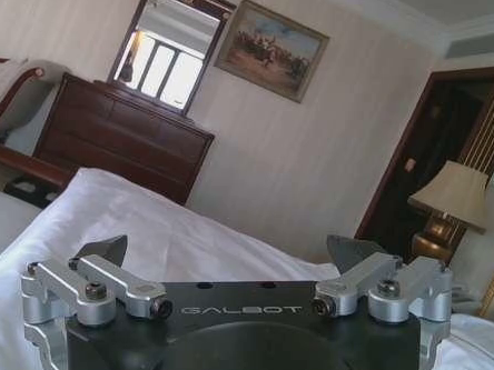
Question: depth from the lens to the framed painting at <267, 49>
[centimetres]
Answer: 365.9 cm.

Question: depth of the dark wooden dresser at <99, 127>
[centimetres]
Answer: 316.1 cm.

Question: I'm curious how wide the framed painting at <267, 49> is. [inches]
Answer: 31.5 in.

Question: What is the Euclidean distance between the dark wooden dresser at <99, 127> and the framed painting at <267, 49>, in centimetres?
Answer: 152.7 cm.

